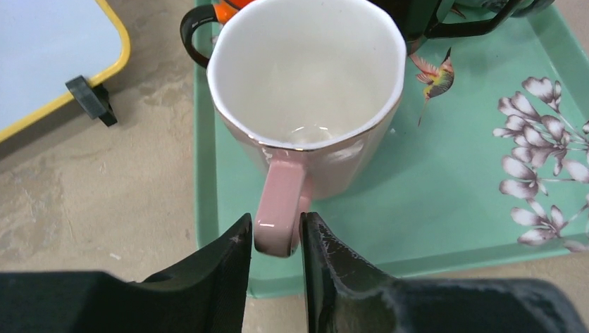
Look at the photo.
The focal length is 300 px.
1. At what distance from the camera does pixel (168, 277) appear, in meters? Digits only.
0.076
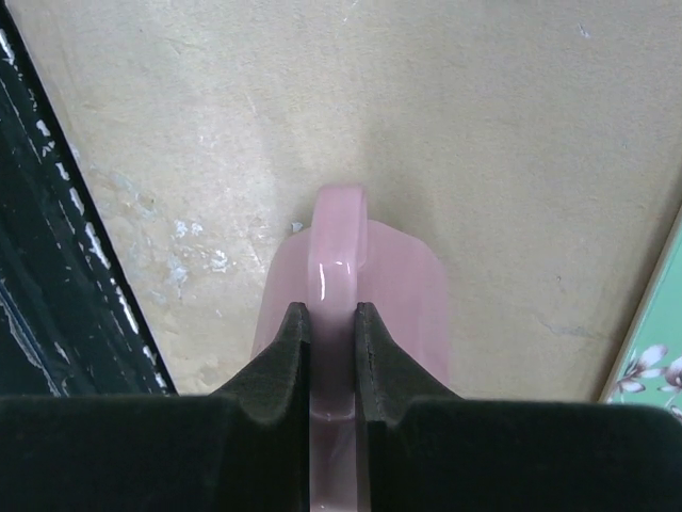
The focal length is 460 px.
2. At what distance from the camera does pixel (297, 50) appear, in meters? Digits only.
0.201
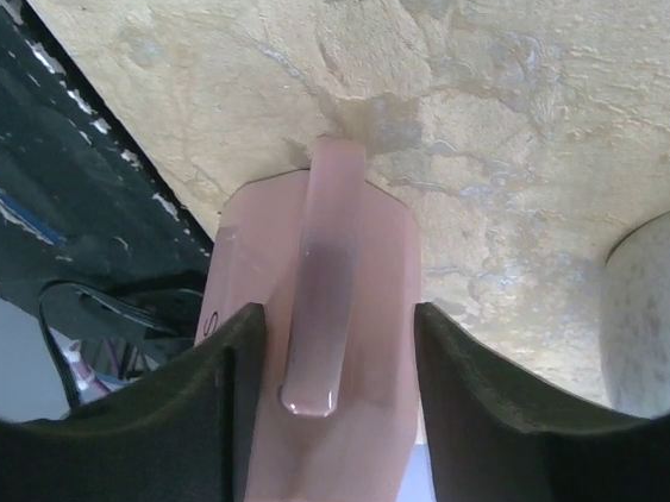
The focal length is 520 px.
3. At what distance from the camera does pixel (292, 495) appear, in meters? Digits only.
0.133
